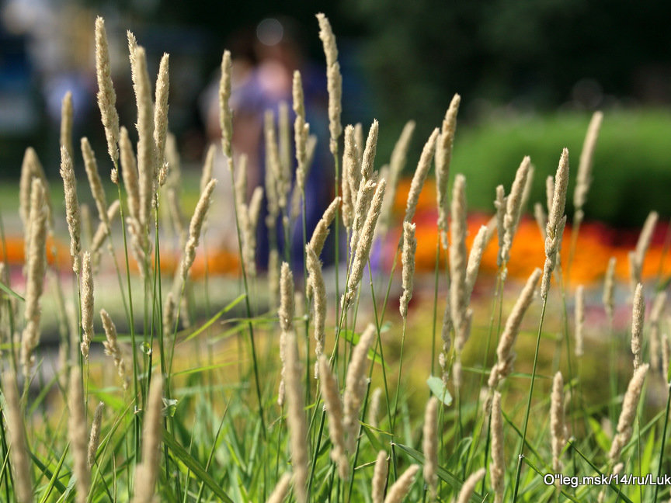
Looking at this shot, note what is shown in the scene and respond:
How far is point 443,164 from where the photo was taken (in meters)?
2.46

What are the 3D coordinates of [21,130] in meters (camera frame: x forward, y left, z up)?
(43.19, 8.09, 3.11)

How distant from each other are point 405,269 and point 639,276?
125 centimetres

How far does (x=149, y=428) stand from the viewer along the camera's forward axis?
1.30m

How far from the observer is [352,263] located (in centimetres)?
233

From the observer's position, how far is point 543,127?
19759 mm

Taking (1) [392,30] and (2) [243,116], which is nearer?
(2) [243,116]

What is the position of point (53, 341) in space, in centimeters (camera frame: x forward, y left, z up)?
(1102, 186, -59)

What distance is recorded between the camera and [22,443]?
1418 mm

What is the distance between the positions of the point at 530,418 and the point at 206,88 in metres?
49.9

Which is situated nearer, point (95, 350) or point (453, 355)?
point (453, 355)

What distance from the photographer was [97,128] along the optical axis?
2492 cm

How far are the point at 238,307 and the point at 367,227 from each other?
28.1ft

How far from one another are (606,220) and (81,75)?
14966mm

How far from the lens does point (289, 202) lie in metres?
12.6

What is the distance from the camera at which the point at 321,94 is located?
11953mm

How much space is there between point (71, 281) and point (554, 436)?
12.9 m

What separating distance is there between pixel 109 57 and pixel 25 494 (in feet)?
2.86

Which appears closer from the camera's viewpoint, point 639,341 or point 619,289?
point 639,341

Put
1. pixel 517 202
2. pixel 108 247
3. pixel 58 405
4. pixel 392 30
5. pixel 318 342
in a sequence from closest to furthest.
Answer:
1. pixel 318 342
2. pixel 517 202
3. pixel 108 247
4. pixel 58 405
5. pixel 392 30

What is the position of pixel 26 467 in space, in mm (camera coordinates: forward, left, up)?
(1409, 259, -182)

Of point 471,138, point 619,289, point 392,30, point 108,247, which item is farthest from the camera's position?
point 392,30

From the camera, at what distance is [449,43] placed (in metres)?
45.5
